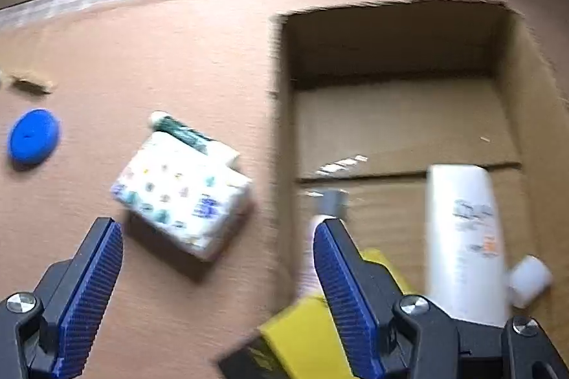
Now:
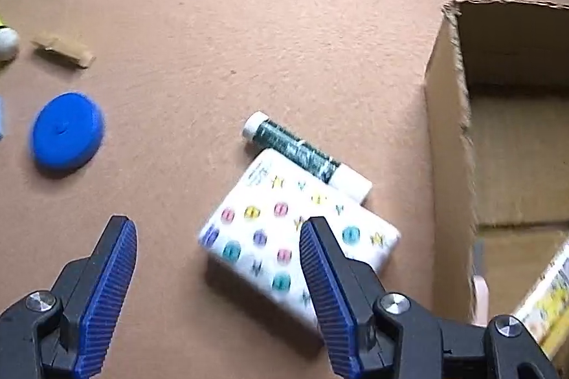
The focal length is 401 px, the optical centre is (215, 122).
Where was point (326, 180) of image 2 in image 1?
[199, 150]
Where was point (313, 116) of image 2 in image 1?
[202, 112]
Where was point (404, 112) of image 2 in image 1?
[270, 104]
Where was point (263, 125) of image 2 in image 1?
[165, 120]
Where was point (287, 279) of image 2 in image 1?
[166, 214]
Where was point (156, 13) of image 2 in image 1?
[100, 51]
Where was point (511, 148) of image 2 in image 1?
[357, 121]
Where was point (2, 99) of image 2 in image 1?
out of view
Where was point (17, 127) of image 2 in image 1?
out of view
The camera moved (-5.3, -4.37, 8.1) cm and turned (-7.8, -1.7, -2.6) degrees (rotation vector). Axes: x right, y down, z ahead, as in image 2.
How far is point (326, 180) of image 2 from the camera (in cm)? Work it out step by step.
In image 1: (199, 150)
Lens distortion: small
With the camera's turn undone = (199, 150) rotated by (7.8, 1.7, 2.6) degrees = (211, 95)
Shift in x = 211 - 326 = -115 px
Pixels from centre = 211 - 215 = -4 px
Depth = (focal length * move right - pixels from centre * move ahead) / shift = (401 * (-5.3) - (-4) * 8.1) / (-115) = (-2125.3 - (-32.4)) / (-115) = -2092.9 / (-115) = 18.2 cm
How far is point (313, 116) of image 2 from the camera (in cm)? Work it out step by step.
In image 1: (202, 112)
Lens distortion: small
With the camera's turn undone = (202, 112) rotated by (7.8, 1.7, 2.6) degrees = (216, 57)
Shift in x = 216 - 313 = -97 px
Pixels from centre = 216 - 215 = 1 px
Depth = (focal length * move right - pixels from centre * move ahead) / shift = (401 * (-5.3) - 1 * 8.1) / (-97) = (-2125.3 - 8.1) / (-97) = -2133.4 / (-97) = 22.0 cm
